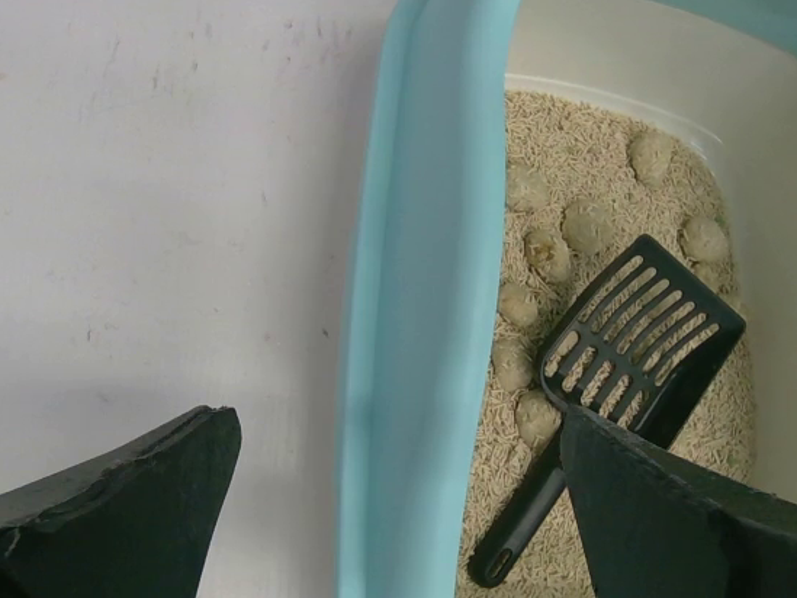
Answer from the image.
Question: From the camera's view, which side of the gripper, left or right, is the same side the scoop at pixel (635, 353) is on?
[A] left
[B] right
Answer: [B]

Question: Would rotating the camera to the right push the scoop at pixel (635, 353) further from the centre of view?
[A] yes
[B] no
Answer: [B]

